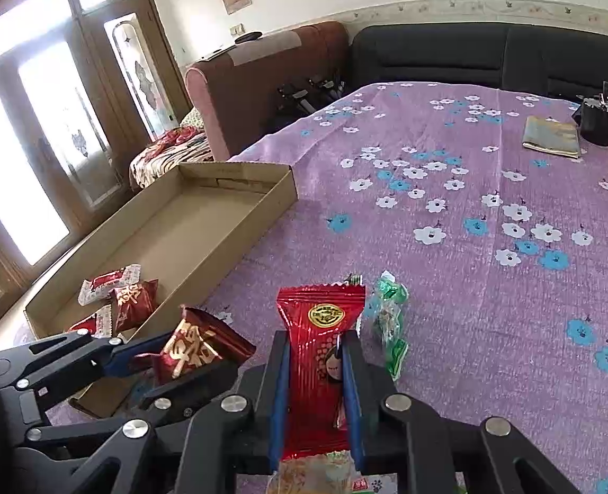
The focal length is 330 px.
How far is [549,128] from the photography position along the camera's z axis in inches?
13.34

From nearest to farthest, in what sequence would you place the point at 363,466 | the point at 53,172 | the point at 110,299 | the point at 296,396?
the point at 363,466 → the point at 296,396 → the point at 110,299 → the point at 53,172

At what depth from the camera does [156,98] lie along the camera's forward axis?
2844mm

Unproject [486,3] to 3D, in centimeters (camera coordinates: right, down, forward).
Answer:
(85.1, -117.0, 103.8)

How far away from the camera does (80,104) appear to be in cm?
228.6

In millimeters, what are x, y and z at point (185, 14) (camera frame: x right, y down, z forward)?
(-1153, -2224, 2381)

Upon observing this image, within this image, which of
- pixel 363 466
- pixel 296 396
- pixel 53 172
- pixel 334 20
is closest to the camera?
pixel 363 466

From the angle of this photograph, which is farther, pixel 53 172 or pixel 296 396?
pixel 53 172

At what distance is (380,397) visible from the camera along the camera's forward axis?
3.15 inches

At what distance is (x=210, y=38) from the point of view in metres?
2.431

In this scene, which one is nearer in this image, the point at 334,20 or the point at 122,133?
the point at 334,20

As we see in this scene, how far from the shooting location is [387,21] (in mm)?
1449

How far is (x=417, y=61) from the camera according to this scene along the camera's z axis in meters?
1.294

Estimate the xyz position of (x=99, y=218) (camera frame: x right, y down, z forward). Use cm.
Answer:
(-198.0, -28.1, 270.5)

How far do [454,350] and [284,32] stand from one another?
66.80 inches

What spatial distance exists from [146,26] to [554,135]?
140.51 inches

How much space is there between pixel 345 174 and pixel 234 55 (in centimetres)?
120.5

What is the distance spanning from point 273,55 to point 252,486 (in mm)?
1599

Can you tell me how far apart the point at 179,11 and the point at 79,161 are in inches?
68.16

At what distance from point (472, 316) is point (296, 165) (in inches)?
11.81

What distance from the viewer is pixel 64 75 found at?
206.0cm

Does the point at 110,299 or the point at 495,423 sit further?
the point at 110,299

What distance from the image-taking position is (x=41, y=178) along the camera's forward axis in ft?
7.163
